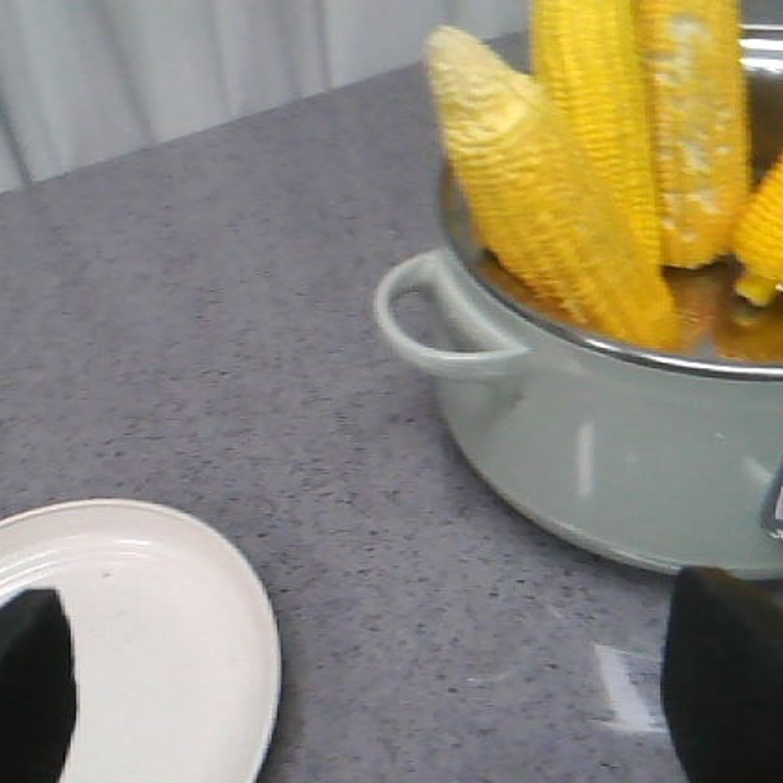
Query: Give the distance from the end effector fingertips to the white plate. A rough figure will do.
Result: Measured at the fingertips, my distance to the white plate is 0.30 m.
